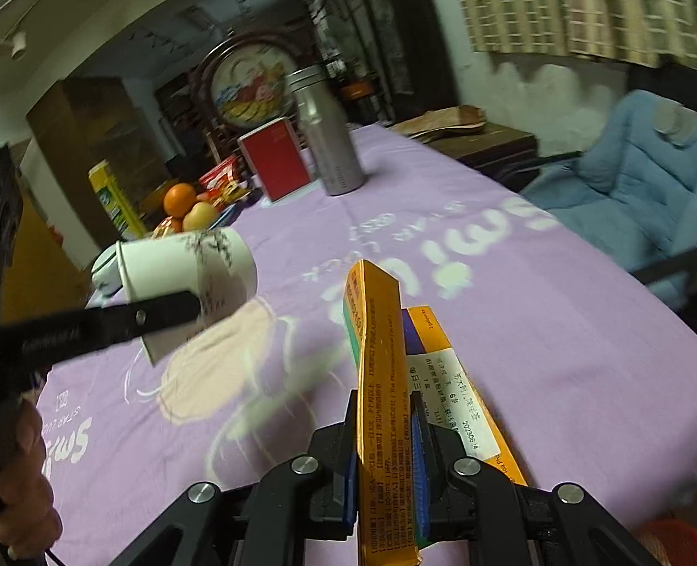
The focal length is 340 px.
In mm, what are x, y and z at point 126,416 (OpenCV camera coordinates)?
(-257, 140, 301)

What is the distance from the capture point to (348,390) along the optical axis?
22.3 cm

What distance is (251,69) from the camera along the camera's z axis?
1.887ft

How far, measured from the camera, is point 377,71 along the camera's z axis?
195.5 cm

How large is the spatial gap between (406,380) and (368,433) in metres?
0.026

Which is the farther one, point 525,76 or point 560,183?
point 525,76

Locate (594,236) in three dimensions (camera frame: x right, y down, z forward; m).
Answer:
(0.540, -0.118, 0.605)

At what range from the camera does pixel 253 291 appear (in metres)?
0.216

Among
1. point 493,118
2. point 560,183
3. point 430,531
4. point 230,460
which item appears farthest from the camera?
point 493,118

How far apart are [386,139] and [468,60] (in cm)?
111.9

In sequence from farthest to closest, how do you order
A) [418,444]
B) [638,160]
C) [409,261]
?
[638,160]
[409,261]
[418,444]

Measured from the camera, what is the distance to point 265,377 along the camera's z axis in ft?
0.869

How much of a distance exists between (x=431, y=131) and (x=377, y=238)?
1195mm

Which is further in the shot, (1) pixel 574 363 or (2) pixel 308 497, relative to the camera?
(1) pixel 574 363

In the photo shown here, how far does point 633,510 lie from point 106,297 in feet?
3.096

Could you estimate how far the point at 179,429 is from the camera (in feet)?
0.839

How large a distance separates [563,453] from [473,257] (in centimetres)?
18.2

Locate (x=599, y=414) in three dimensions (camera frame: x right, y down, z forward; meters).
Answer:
(0.134, 0.068, 0.134)

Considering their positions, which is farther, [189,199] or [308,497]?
[189,199]

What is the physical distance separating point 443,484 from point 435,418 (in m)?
0.056

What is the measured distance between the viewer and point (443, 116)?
4.363 ft

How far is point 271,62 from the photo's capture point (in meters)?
0.578

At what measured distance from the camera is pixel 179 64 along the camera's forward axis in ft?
11.686
